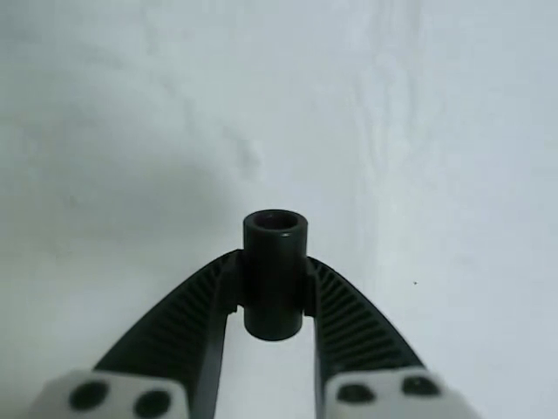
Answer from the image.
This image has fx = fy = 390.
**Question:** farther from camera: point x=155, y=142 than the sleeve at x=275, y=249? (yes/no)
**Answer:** Yes.

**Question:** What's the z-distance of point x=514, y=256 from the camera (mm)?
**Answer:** Approximately 179mm.

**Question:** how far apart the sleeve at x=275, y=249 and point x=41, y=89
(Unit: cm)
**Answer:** Approximately 12.1cm.

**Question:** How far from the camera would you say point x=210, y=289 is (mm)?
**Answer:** Approximately 109mm.

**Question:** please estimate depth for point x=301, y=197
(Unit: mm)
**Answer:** Approximately 170mm.

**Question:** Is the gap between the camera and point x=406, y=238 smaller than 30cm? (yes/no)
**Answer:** Yes.

